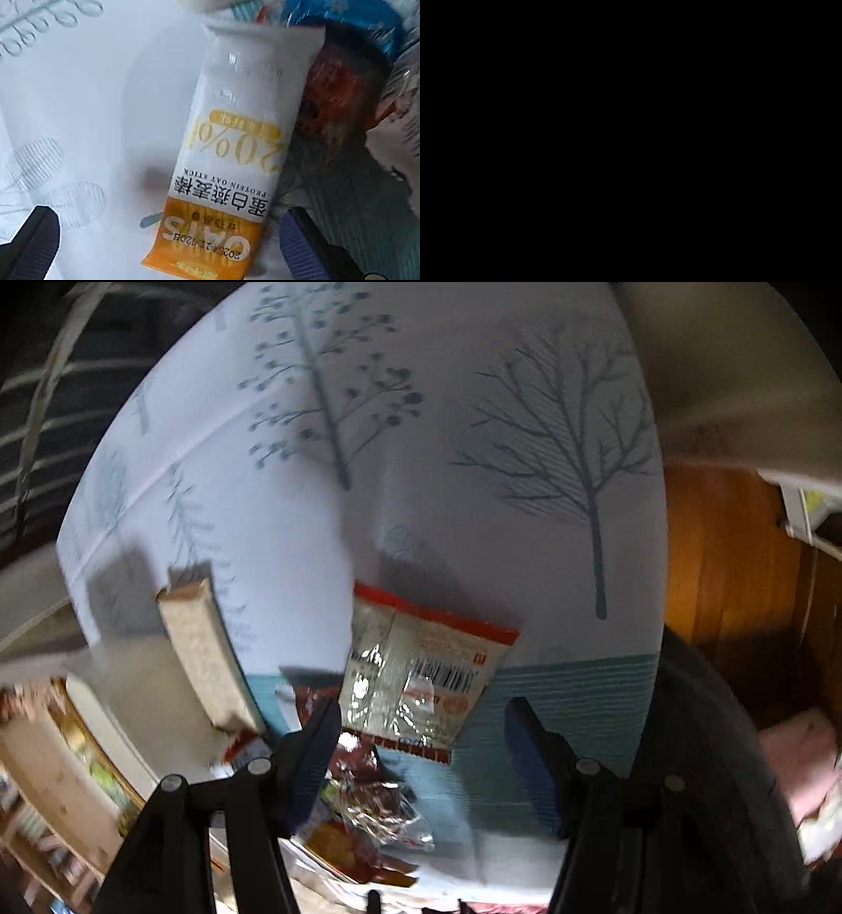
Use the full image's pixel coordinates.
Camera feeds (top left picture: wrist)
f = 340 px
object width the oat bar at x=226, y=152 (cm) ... 4.2
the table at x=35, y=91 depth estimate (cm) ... 17.5
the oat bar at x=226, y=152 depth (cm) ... 13.5
